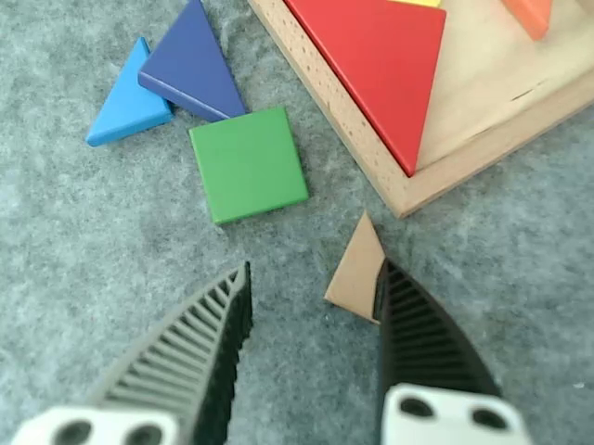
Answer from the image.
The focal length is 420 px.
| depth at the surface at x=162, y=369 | 8.7 centimetres. |
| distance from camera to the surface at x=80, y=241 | 14.5 centimetres. |
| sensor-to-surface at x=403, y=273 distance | 11.8 centimetres. |
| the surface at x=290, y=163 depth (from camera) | 13.2 centimetres. |
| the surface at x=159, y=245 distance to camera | 14.4 centimetres. |
